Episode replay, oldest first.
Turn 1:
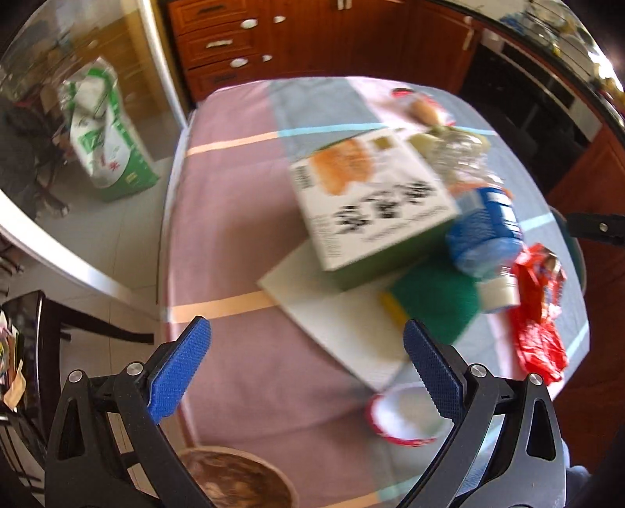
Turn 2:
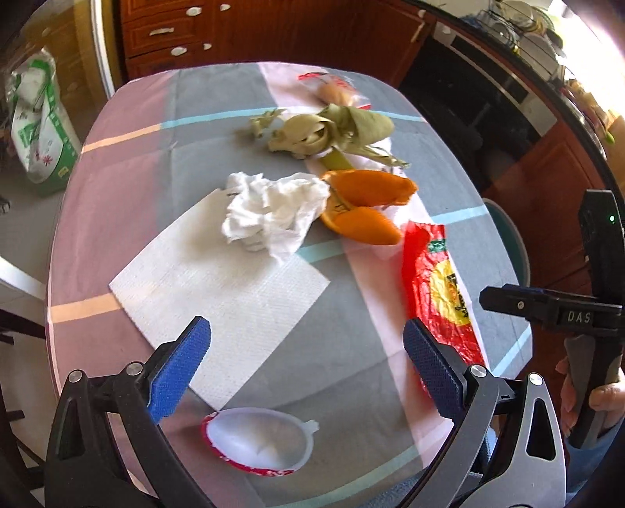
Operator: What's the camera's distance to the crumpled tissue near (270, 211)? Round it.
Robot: 7 inches
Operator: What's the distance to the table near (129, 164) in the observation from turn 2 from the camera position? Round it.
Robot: 8 inches
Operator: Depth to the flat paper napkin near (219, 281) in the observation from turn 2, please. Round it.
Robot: 7 inches
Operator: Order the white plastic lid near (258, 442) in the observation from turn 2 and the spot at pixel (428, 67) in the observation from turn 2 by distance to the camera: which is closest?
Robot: the white plastic lid near (258, 442) in the observation from turn 2
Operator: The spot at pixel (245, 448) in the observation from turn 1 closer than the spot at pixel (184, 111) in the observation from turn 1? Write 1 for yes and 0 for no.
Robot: 1
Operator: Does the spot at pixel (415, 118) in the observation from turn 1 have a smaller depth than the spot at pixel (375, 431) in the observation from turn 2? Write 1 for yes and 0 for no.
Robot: 0
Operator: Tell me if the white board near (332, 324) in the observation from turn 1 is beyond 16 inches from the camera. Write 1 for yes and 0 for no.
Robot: 0
